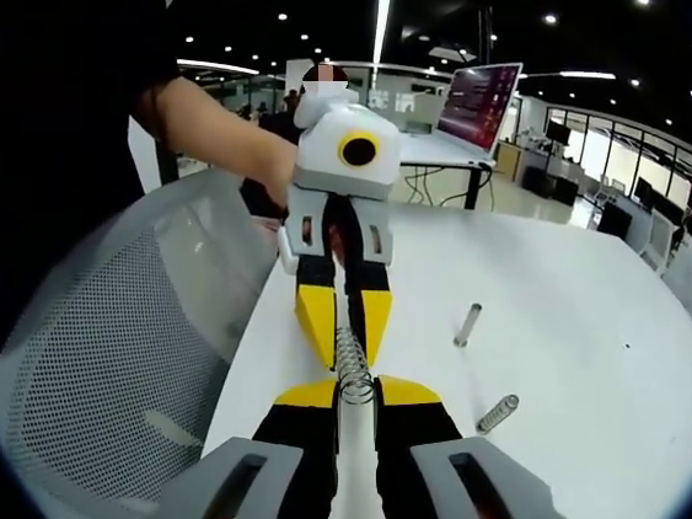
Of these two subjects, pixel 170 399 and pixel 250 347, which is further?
pixel 250 347

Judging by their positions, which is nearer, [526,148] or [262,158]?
[262,158]

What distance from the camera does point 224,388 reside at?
209 millimetres

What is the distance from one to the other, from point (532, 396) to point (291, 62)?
621.9cm

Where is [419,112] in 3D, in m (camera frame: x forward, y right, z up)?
(4.766, 1.556, 3.136)

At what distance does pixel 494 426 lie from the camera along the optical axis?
164 mm

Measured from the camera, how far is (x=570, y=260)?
17.27 inches

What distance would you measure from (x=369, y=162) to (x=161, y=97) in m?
0.298

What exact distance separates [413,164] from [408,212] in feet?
0.457

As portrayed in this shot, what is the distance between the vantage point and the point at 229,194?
335 mm

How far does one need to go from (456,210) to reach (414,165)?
0.719ft

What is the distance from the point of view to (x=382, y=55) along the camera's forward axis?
4.302m

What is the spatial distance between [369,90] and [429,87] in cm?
130.9

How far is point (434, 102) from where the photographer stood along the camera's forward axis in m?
4.564

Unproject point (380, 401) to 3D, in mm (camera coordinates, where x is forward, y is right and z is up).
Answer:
(86, 13, -53)

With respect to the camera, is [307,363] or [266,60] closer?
[307,363]

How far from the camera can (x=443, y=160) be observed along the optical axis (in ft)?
1.527

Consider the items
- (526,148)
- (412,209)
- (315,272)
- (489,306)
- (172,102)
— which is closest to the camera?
(315,272)

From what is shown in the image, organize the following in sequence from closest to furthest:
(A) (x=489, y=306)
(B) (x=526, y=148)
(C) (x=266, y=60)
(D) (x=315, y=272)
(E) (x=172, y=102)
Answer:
(D) (x=315, y=272) → (E) (x=172, y=102) → (A) (x=489, y=306) → (B) (x=526, y=148) → (C) (x=266, y=60)

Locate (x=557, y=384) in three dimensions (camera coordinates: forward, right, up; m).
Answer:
(0.200, 0.244, -0.142)

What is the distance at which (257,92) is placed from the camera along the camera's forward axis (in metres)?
4.614

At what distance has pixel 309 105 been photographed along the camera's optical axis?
167mm

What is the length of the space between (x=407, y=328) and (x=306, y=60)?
6.052 m
